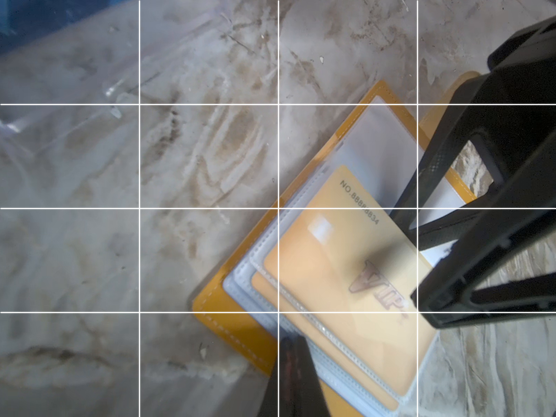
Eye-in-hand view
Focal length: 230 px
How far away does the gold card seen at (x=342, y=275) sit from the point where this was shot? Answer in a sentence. Relative to the camera, the gold card seen at (x=342, y=275) sits at a depth of 0.095 meters.
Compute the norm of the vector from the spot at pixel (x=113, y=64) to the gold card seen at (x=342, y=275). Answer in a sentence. The vector from the spot at pixel (x=113, y=64) to the gold card seen at (x=342, y=275) has a length of 0.122 meters.
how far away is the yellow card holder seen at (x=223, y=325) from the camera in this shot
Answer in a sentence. The yellow card holder seen at (x=223, y=325) lies at roughly 0.092 meters from the camera.
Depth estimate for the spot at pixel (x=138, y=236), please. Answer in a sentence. From the lens, the spot at pixel (x=138, y=236) is about 0.092 meters away.
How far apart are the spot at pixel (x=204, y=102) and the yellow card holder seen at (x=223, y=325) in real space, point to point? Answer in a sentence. The straight-line distance between the spot at pixel (x=204, y=102) and the yellow card holder seen at (x=223, y=325) is 0.091 meters.
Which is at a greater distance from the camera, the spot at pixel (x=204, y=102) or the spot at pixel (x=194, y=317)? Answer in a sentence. Between the spot at pixel (x=204, y=102) and the spot at pixel (x=194, y=317), the one lying at greater depth is the spot at pixel (x=204, y=102).
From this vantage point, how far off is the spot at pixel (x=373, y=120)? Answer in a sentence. From the viewpoint of this photo, the spot at pixel (x=373, y=120) is 0.145 meters away.
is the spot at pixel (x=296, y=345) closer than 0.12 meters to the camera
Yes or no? yes
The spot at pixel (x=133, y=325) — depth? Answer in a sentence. Along the camera's viewing axis, the spot at pixel (x=133, y=325) is 0.085 meters out.
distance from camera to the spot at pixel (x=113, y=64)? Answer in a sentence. The spot at pixel (x=113, y=64) has a depth from the camera of 0.101 meters.
